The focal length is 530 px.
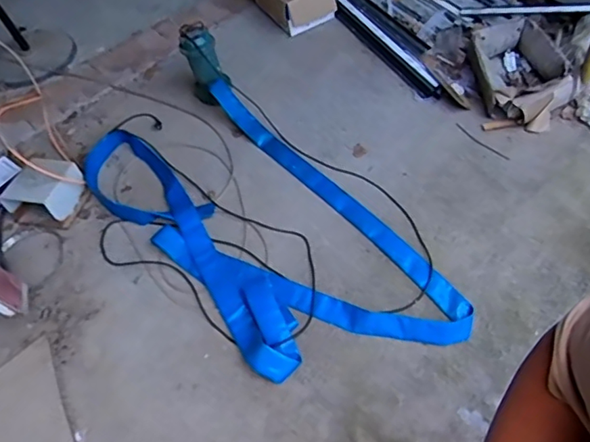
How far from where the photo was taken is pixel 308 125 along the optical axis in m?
2.21

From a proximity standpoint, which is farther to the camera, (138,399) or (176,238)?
(176,238)

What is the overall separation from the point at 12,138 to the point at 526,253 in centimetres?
210.4

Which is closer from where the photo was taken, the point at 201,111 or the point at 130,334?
the point at 130,334

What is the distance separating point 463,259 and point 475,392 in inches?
16.98

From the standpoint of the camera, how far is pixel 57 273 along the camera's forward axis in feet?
6.32

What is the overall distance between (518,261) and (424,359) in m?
0.51

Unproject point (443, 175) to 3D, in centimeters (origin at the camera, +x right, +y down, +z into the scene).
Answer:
(57.6, -17.7, 198.9)

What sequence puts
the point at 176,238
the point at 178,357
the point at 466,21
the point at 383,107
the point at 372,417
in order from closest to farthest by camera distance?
the point at 372,417
the point at 178,357
the point at 176,238
the point at 383,107
the point at 466,21

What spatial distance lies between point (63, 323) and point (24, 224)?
48.4 centimetres

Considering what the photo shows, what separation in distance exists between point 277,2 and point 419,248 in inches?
59.33

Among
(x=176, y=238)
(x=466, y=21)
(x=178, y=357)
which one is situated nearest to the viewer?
(x=178, y=357)

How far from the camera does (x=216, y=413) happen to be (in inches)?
61.63

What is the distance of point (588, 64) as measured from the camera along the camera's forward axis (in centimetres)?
228.9

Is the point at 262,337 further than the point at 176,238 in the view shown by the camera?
No

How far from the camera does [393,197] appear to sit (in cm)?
193.5

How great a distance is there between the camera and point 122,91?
256.1 centimetres

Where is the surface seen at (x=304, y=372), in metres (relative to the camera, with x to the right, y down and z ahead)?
(0.032, 0.455, 1.614)

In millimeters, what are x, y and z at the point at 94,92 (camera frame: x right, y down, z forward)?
(-925, -602, 2552)

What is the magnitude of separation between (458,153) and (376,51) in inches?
29.77

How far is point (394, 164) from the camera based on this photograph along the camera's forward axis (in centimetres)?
203.7

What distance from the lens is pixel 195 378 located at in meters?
1.65

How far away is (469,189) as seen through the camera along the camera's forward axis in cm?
192.3
